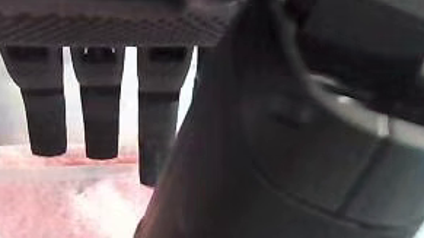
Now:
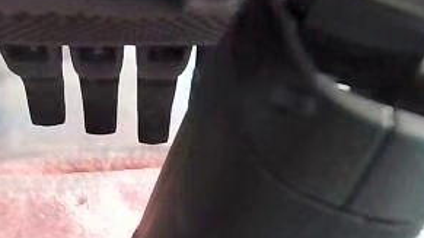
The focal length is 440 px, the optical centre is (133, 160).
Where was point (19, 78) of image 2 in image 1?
on the gripper
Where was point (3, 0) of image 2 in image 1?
on the gripper
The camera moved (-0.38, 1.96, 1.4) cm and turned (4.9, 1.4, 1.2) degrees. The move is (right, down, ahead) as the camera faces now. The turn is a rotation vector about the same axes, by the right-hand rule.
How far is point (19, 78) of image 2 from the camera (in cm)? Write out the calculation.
Same point in image 1: it moves with the camera, so can't triangulate
Depth by eye ≈ 5.2 cm
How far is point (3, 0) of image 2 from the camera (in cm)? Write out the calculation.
Same point in image 1: it moves with the camera, so can't triangulate
Depth by eye ≈ 5.2 cm
